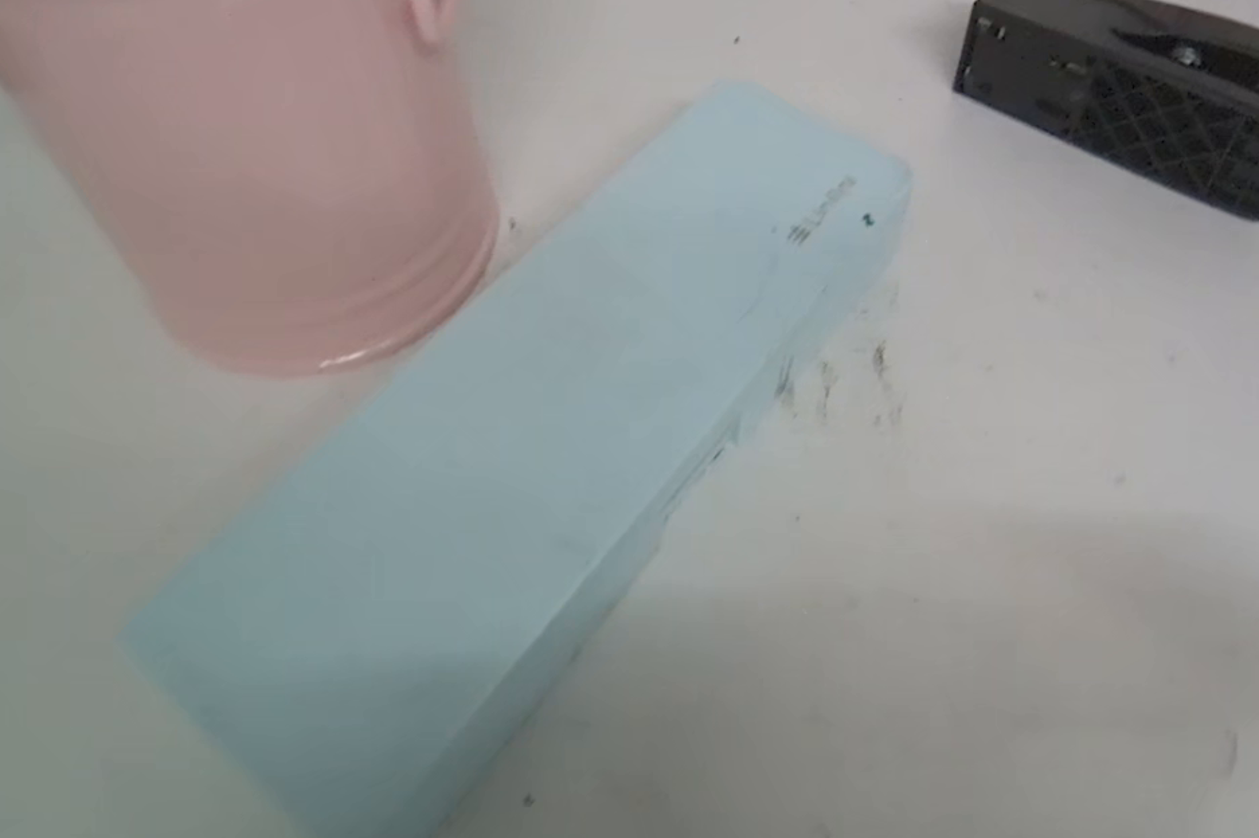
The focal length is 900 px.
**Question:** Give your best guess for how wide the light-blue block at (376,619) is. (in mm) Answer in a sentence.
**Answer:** To grasp the light-blue block at (376,619), the gripper must open about 68 mm.

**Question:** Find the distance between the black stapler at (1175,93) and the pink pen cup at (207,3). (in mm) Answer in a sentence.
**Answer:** The black stapler at (1175,93) and the pink pen cup at (207,3) sit about 237 mm from each other.

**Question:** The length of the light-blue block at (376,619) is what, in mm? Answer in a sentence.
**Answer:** Along its longest axis, the light-blue block at (376,619) measures 189 mm.

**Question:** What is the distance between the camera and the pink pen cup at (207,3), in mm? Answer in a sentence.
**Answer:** In this image, the depth of the pink pen cup at (207,3) is roughly 150 mm.

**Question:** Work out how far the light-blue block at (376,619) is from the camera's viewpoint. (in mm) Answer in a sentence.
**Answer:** In this image, the depth of the light-blue block at (376,619) is roughly 172 mm.

